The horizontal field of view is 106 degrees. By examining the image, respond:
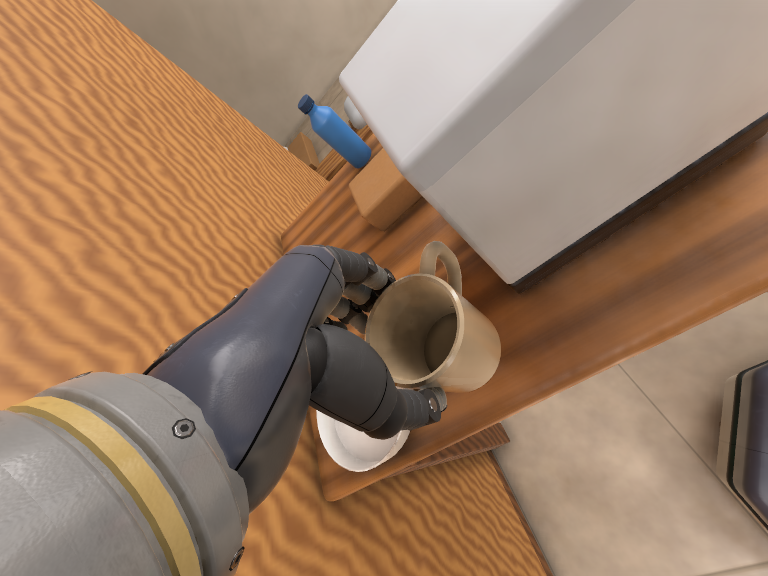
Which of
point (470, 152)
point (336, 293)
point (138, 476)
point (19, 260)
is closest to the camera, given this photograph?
point (138, 476)

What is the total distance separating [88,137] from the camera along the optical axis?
49.8 centimetres

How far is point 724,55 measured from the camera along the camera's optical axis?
170 mm

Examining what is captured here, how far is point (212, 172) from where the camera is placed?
712 mm

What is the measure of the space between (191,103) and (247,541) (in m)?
1.053

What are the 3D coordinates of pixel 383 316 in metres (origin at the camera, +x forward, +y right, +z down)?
(0.204, 0.000, 0.020)

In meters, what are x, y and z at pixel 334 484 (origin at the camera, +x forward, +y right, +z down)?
(0.410, -0.070, 0.277)

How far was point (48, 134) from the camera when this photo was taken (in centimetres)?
44.6

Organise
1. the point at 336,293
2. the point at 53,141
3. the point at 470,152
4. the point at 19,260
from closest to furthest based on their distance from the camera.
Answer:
1. the point at 336,293
2. the point at 470,152
3. the point at 19,260
4. the point at 53,141

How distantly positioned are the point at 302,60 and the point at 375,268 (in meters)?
3.041

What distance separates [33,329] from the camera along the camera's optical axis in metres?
0.299

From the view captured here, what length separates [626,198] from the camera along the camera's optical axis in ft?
0.822

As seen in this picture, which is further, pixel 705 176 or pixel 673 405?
pixel 673 405

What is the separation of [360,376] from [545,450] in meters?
1.001

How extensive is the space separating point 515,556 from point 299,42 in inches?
128.79

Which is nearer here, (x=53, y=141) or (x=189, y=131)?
(x=53, y=141)

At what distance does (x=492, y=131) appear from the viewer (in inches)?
6.27

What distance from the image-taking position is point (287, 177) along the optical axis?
1.045 m

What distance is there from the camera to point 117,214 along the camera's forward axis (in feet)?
1.478

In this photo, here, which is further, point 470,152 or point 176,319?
point 176,319

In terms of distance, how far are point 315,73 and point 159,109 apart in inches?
92.33

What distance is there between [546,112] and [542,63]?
0.090ft

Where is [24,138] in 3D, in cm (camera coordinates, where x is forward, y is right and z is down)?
(41.4, -51.2, -21.3)
